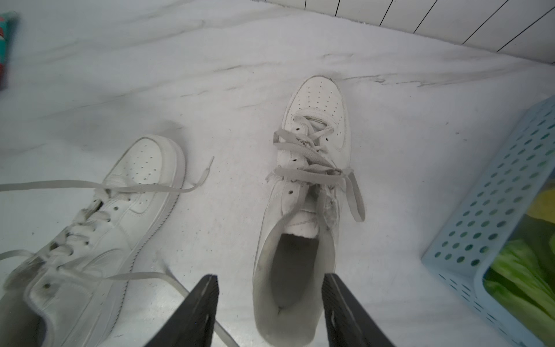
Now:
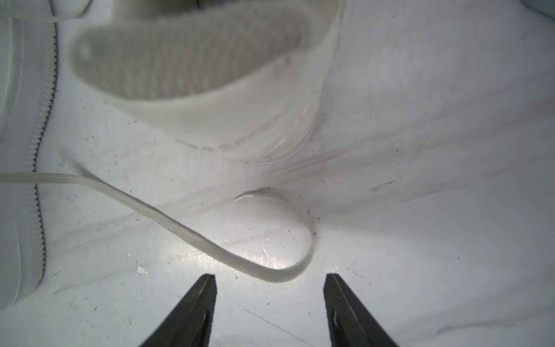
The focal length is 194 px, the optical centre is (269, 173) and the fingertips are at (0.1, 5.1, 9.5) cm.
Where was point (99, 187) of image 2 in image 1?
[174, 284]
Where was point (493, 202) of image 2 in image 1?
out of view
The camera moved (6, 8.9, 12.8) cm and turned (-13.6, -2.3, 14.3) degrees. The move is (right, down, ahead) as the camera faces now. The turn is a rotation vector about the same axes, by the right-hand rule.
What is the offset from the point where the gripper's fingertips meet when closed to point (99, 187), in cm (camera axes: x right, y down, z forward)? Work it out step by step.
Same point in image 1: (174, 284)
Lens distortion: small
With the camera's turn undone = (174, 284) rotated by (13.6, 2.3, -14.3) degrees = (214, 245)
Parallax in x = 214 − 99 = 115 px
Pixels from centre = 214 − 269 = -55 px
Depth = (focal length × move right − pixels from centre × move ahead) ÷ parallax = (194 × 6 − (-55) × 12.8) ÷ 115 = (1164 − (-704)) ÷ 115 = 1868 ÷ 115 = 16.2 cm
Right of the camera = (x − centre x) × depth ÷ focal length = (99 − 269) × 16.2 ÷ 194 = -14.2 cm
Down from the camera = (y − centre y) × depth ÷ focal length = (187 − 173) × 16.2 ÷ 194 = 1.2 cm
Offset = (right, down, depth) − fingertips = (-14.2, 1.2, 16.2) − (0.1, 5.1, 9.5) = (-14.3, -3.9, 6.7) cm
Is that point where the fingertips would close? no
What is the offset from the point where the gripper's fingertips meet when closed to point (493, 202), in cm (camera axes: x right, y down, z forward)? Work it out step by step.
Same point in image 1: out of view, so can't triangulate
Estimated depth ≈ 12.8 cm
Right of the camera ≈ 14.9 cm
Down from the camera ≈ 1.8 cm
Offset = (right, down, depth) − fingertips = (14.9, 1.8, 12.8) − (0.1, 5.1, 9.5) = (14.8, -3.3, 3.3) cm
Is that point where the fingertips would close? no
